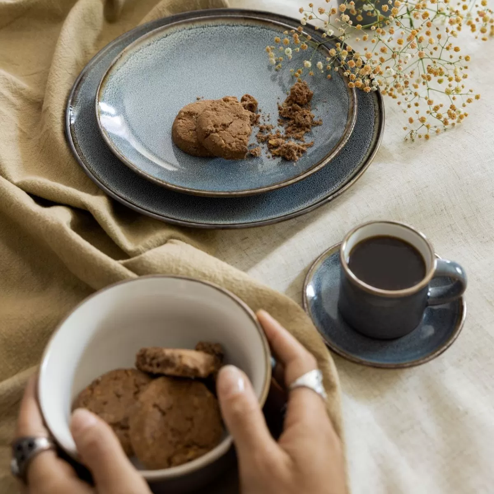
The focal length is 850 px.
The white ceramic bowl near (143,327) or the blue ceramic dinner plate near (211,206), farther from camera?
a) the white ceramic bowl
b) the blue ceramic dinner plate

b

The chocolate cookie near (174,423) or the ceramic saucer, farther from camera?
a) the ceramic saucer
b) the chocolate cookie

a

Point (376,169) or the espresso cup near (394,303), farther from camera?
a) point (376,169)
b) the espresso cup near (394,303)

a

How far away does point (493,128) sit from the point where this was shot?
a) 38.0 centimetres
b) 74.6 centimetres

b

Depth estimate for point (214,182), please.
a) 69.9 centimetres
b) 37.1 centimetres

a

